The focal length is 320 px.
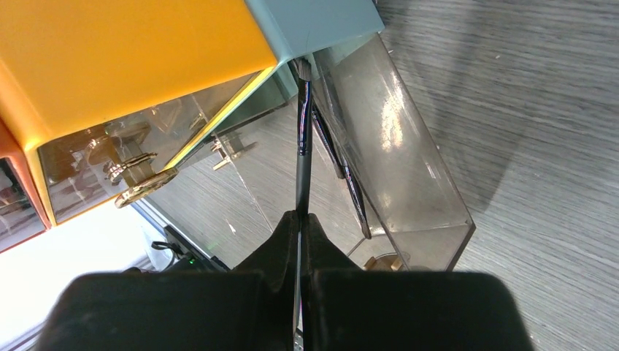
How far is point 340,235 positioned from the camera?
0.25m

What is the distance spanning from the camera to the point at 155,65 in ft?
0.26

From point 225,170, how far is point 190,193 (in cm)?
12.3

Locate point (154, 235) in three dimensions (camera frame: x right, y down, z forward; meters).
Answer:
(-0.312, 0.115, 0.649)

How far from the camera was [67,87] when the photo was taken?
66 mm

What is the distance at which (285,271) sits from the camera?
78mm

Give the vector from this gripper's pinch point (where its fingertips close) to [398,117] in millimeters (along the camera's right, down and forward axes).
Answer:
(52, -51, 17)

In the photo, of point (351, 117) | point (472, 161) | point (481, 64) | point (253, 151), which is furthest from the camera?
point (253, 151)

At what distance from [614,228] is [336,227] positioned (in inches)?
6.27

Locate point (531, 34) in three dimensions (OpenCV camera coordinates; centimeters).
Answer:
(8.5, -5.5, 11.8)

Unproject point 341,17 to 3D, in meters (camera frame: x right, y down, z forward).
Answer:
(0.015, -0.066, 0.129)

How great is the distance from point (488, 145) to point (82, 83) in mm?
155

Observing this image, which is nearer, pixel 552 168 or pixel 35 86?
pixel 35 86

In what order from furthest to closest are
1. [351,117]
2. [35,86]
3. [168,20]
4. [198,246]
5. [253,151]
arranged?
1. [198,246]
2. [253,151]
3. [351,117]
4. [168,20]
5. [35,86]

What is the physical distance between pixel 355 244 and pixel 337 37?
16.1cm

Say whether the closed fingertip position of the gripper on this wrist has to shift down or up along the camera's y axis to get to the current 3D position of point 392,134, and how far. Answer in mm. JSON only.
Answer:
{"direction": "up", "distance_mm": 43}

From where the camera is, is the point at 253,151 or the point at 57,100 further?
the point at 253,151

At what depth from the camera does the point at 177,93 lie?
81 mm

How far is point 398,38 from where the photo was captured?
15.0cm

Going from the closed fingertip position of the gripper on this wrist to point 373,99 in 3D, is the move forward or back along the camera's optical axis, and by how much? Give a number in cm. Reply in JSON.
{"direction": "forward", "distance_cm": 2.1}

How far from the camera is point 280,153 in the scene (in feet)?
0.83

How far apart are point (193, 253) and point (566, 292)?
47.9 cm

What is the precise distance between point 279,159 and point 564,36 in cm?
18.8

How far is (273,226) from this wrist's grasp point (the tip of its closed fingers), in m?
0.17

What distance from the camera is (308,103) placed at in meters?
0.12

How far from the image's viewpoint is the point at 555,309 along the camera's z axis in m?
0.16

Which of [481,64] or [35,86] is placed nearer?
[35,86]
